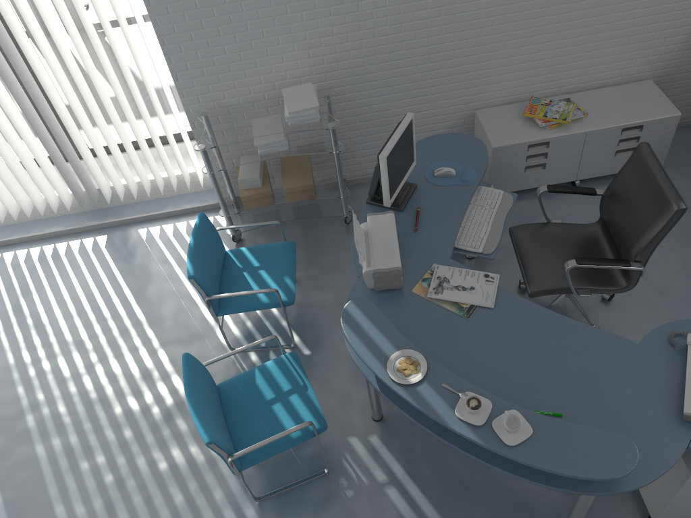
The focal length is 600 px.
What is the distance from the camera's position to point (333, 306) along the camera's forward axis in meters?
3.75

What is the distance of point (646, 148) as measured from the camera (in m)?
2.97

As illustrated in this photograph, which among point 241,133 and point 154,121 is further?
point 154,121

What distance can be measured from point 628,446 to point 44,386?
3.19m

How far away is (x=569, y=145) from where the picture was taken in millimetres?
3911

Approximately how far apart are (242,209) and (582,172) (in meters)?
2.33

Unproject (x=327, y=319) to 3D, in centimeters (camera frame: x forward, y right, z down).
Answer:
(368, -11, 37)

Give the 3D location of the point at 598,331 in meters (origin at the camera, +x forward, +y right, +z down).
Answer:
(2.53, 1.07, 0.31)

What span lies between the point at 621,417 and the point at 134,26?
374cm

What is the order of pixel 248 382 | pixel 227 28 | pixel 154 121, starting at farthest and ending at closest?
pixel 154 121
pixel 227 28
pixel 248 382

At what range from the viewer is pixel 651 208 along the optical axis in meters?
2.86

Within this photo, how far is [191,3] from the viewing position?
3.39 meters

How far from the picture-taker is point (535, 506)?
111 inches

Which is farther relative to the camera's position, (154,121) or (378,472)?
(154,121)

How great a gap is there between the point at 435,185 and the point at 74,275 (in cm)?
262

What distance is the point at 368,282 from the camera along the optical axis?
2.78 metres

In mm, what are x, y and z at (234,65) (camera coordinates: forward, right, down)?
(3703, -687, -1201)

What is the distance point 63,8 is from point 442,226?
251 centimetres

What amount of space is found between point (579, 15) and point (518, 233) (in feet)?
4.98

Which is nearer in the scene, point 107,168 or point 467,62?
point 467,62

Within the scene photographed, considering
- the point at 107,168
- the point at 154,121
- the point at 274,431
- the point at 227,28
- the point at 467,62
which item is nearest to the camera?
the point at 274,431

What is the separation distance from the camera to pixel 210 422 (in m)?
2.60

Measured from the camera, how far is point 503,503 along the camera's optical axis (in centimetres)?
284
